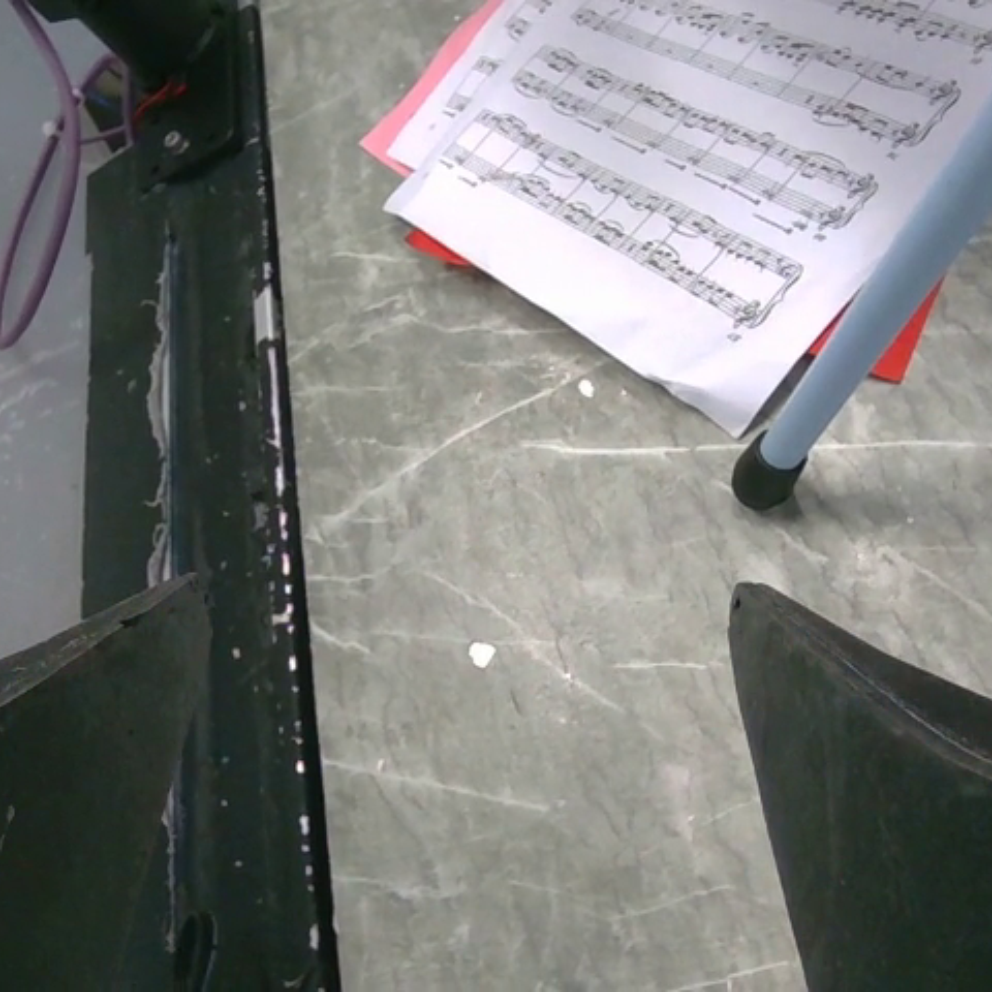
Q: Robot gripper question: is the white page at 695,149 more than 600 mm from the fingertips in a straight line? True or false?
A: False.
Q: Moving the white page at 695,149 toward the pink page at 385,133: is that a move to the left or to the right in this view?
A: Left.
